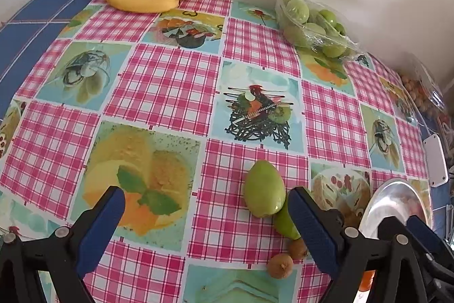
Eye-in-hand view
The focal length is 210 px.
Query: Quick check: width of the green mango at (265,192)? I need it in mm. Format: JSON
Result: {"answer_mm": 38}
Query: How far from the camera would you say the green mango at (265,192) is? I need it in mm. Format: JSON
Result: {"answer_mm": 170}
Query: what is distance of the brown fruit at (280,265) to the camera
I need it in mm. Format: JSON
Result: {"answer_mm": 151}
